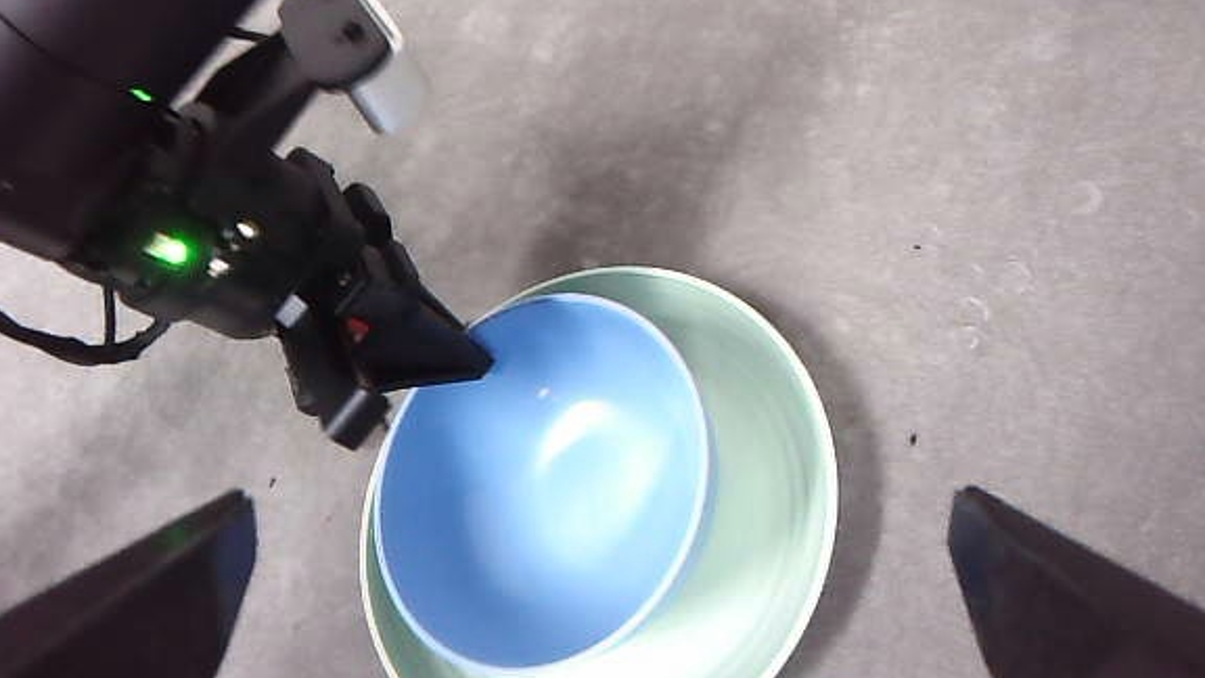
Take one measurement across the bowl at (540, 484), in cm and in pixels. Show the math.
Actual size ≈ 13.5 cm
Edge pixels: (541, 298), (541, 666)
Size in the image = 666 - 298 = 368 px
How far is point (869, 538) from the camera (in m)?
0.343
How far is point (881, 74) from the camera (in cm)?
43.5
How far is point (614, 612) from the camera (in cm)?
34.3
